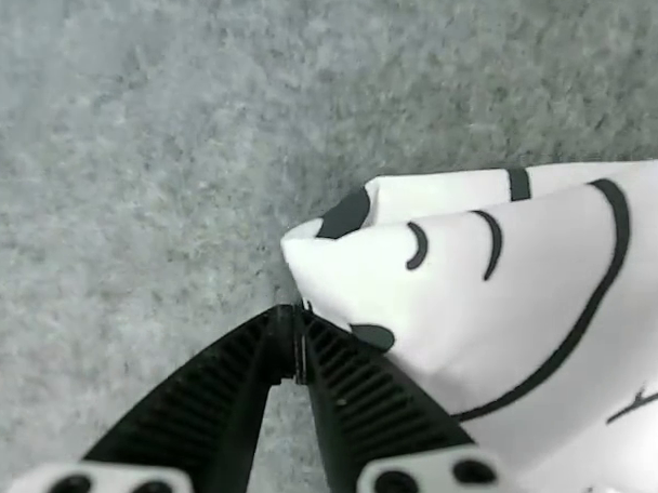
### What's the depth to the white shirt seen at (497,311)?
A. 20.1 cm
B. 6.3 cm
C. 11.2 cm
C

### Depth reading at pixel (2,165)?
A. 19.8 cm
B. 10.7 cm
B

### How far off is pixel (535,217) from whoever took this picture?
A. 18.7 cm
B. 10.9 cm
B

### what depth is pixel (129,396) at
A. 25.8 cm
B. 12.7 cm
B

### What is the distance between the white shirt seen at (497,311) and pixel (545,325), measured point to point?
1.1 cm

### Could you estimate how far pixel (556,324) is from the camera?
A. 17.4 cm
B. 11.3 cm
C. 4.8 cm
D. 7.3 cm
B

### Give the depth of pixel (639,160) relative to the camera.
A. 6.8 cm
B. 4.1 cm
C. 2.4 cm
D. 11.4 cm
D

